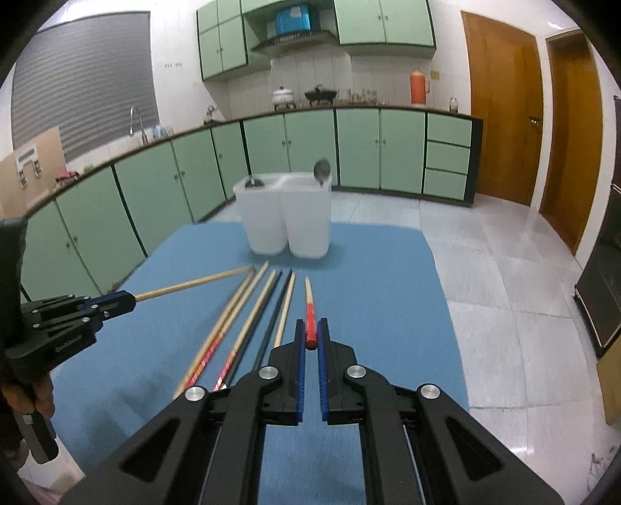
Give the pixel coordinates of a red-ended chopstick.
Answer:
(309,310)

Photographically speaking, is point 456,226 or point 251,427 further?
point 456,226

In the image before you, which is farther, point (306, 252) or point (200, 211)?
point (200, 211)

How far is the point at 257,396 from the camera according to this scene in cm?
6.1

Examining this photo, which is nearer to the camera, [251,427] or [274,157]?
[251,427]

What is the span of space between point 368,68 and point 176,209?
7.104 feet

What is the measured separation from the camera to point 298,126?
183.7 cm

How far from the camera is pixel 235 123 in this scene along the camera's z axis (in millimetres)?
1921

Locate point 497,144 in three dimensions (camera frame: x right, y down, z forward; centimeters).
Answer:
(187.9, -120.3, 160.6)

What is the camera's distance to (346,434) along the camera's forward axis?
17.1cm

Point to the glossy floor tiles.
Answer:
[523,272]

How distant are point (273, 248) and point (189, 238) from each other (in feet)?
0.796

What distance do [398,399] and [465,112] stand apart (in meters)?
2.593

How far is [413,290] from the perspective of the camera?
0.312 metres

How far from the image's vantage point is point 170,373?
0.228 metres

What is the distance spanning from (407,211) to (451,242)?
488 millimetres

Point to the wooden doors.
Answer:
(501, 116)

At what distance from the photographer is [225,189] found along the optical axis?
200.2 centimetres

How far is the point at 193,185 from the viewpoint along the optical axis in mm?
1635

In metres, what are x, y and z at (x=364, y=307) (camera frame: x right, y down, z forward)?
(0.069, 0.055, 0.297)
